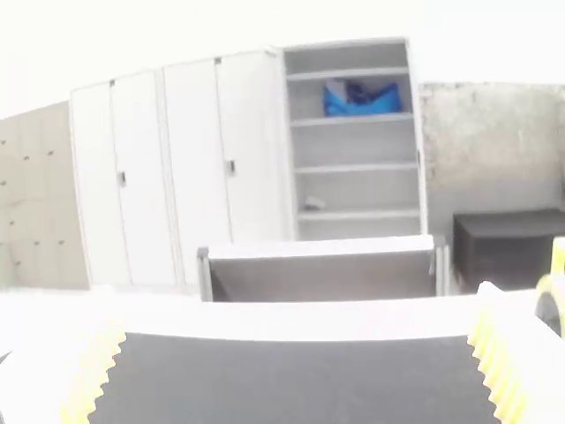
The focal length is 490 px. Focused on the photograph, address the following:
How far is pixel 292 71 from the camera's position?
3.62 meters

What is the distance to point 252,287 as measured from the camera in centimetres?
157.3

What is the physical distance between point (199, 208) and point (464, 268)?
2039mm

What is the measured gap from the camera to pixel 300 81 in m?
3.67

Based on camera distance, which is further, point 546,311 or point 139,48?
point 139,48

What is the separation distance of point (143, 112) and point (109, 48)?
33.15 inches

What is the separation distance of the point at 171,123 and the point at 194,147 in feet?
0.91

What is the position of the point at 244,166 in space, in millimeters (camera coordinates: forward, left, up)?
(3625, 333, 406)

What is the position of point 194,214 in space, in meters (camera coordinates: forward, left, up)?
(3.774, 0.735, 0.054)

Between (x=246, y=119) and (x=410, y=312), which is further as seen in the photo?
(x=246, y=119)

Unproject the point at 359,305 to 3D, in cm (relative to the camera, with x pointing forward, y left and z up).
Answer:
(114.3, -16.9, -20.0)

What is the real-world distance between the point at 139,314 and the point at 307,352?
19.94 inches

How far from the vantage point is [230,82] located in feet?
11.51

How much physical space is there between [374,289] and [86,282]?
3396mm

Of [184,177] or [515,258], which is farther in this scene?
[184,177]

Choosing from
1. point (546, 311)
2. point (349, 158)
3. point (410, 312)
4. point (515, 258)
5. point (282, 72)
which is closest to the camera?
point (546, 311)

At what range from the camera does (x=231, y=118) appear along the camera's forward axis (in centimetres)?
356.9

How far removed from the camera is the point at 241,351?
2.938 feet

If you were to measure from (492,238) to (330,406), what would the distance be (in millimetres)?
2416

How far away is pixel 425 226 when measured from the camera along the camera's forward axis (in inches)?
132.42

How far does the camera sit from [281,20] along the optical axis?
3.63 meters

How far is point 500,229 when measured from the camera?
9.755ft

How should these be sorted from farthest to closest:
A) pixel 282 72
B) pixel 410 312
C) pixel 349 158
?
pixel 349 158
pixel 282 72
pixel 410 312
